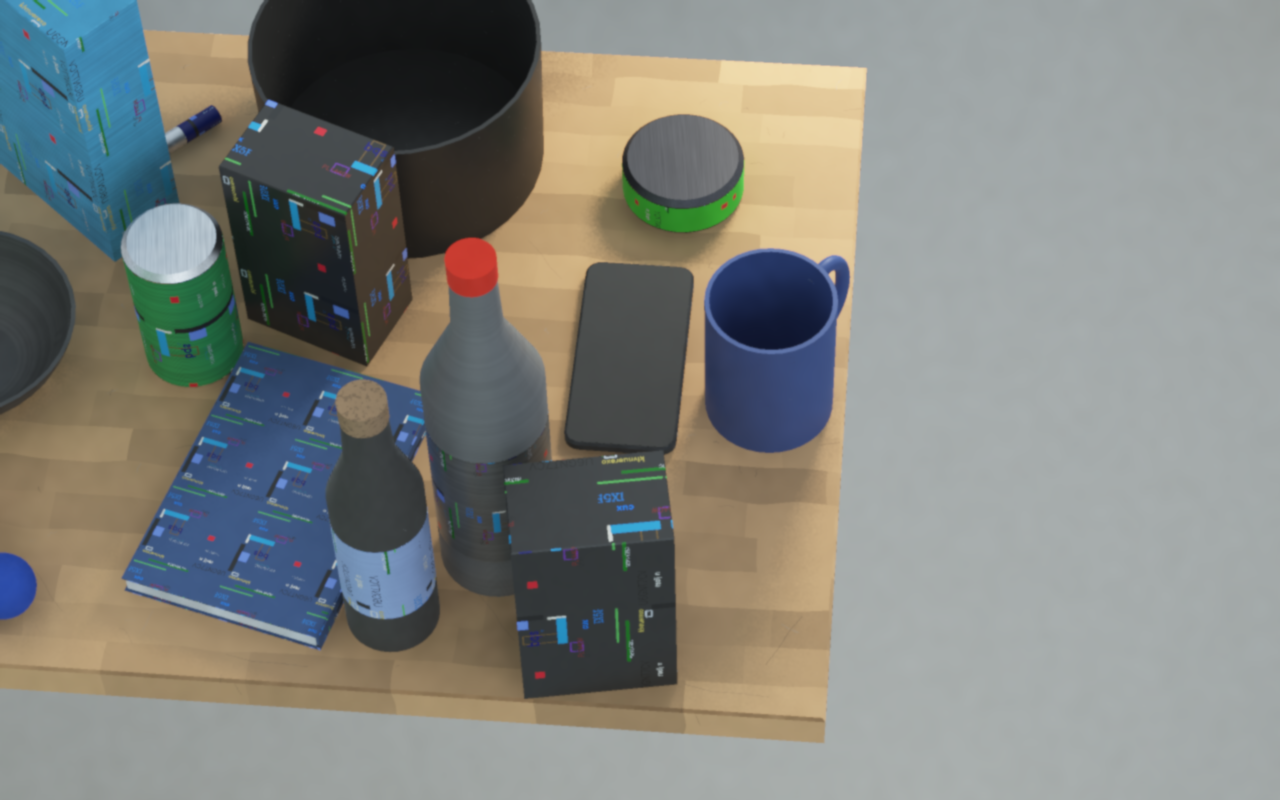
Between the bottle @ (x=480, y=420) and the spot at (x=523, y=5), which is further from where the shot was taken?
The spot at (x=523, y=5)
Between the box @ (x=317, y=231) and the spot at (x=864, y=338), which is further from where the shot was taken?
The spot at (x=864, y=338)
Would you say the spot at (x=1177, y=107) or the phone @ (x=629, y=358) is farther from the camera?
The spot at (x=1177, y=107)
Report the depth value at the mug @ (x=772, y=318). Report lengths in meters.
2.16m
